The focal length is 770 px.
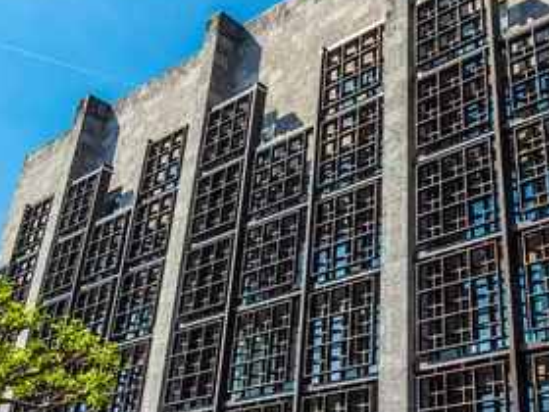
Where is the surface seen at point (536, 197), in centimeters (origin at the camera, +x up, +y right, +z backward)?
(21, 662, -1871)

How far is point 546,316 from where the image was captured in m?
17.5

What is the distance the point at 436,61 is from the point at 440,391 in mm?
10133

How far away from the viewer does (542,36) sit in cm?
2039

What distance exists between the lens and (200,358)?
2689cm

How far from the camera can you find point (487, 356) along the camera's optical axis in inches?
720

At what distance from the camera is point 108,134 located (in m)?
41.0

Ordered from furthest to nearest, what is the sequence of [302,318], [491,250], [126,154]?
1. [126,154]
2. [302,318]
3. [491,250]

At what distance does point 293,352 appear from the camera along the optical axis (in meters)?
24.0

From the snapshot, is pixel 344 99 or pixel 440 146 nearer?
pixel 440 146

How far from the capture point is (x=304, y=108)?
28.9m

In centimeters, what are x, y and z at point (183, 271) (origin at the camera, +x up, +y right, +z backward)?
(-237, -324, -2904)

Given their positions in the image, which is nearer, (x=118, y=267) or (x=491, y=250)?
(x=491, y=250)

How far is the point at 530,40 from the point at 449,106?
3.07 metres

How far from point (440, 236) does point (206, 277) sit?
10.6 metres

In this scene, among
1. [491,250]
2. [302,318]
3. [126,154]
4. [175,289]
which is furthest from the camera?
[126,154]

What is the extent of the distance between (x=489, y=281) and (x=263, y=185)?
10786 mm

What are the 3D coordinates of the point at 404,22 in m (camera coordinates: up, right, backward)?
(6.00, 4.24, -24.42)

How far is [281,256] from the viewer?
25835 millimetres

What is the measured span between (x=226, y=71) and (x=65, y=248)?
1129 centimetres

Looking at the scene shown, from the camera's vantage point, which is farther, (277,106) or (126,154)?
(126,154)

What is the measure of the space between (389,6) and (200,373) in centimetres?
1377

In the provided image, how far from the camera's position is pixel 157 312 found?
29.1 m
